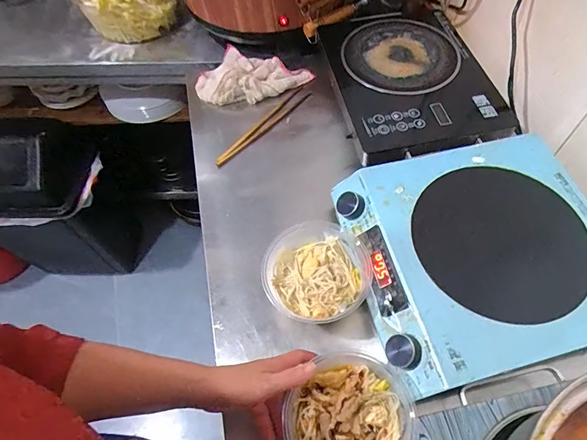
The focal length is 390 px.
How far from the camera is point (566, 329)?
18.36 inches

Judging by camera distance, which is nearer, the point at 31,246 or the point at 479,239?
the point at 479,239

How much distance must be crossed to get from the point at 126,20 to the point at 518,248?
967mm

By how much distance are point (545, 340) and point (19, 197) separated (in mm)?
1268

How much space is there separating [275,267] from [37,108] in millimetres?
1094

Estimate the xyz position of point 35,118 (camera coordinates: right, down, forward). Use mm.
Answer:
(-773, -307, 1259)

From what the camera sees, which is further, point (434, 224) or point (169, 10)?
point (169, 10)

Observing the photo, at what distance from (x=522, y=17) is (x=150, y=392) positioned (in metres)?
0.803

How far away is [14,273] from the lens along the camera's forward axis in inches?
61.15

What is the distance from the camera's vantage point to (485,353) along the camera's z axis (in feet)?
1.500

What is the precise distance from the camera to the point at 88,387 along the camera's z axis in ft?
1.288

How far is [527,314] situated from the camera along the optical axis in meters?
0.479

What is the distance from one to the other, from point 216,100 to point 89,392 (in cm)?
58.2

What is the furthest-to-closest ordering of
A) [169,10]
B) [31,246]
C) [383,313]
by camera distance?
1. [31,246]
2. [169,10]
3. [383,313]

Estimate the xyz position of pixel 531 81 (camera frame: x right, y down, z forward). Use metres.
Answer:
(0.445, -0.259, 0.702)

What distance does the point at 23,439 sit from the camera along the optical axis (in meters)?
0.245

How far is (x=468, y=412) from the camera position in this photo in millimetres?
433

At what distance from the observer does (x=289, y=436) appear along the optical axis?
1.463 ft

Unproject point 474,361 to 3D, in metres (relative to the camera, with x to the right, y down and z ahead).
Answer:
(0.217, 0.169, 0.454)

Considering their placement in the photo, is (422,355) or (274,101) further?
(274,101)

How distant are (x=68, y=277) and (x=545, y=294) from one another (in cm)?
159.7

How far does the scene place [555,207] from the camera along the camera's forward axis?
557mm

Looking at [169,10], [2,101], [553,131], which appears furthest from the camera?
[2,101]
